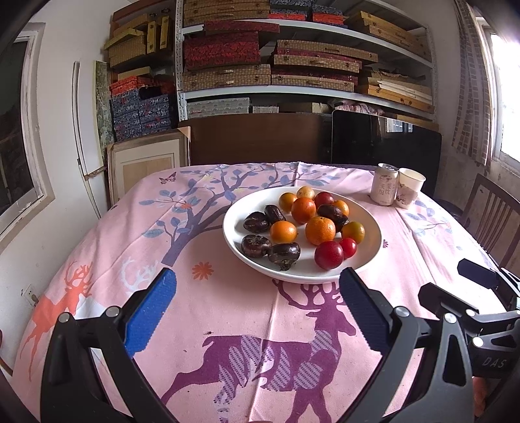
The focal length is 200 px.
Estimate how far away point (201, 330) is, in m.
0.187
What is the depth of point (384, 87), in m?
0.896
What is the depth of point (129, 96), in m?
1.029
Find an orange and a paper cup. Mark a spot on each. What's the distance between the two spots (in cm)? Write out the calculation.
Orange: at (320, 229), depth ~ 27.5 cm
Paper cup: at (410, 179), depth ~ 34.6 cm
Gap in the image plane ~ 27.2 cm
Depth gap = 34.6 - 27.5 = 7.1 cm
Straight-line distance = sqrt(gap in the image plane**2 + depth gap**2) = sqrt(27.2**2 + 7.1**2) = 28.1 cm
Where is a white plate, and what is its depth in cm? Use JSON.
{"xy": [304, 270], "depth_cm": 24.9}
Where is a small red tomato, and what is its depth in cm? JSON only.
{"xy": [327, 254], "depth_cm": 23.3}
